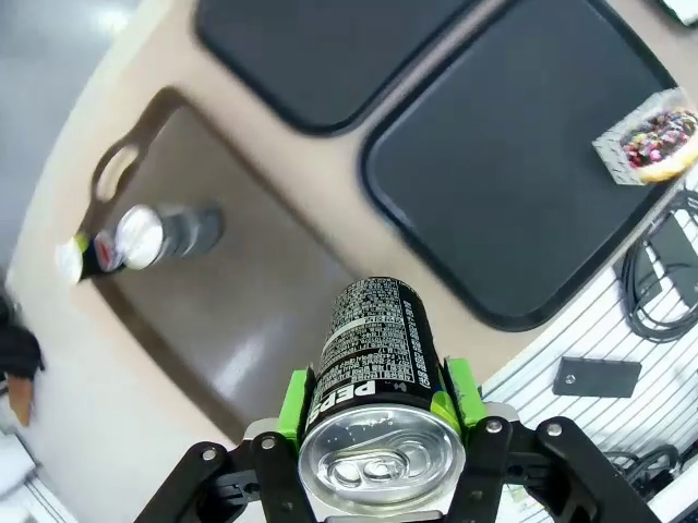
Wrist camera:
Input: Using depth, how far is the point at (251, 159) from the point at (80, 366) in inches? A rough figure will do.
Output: ~19 inches
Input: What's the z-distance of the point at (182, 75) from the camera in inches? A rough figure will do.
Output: ~16 inches
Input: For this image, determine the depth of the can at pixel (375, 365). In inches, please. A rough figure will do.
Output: ~5 inches
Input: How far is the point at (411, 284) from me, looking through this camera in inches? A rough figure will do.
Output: ~16 inches
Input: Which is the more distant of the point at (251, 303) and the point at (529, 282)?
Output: the point at (251, 303)
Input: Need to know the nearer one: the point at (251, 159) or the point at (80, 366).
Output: the point at (251, 159)
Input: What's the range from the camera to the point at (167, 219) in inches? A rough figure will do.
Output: ~13 inches
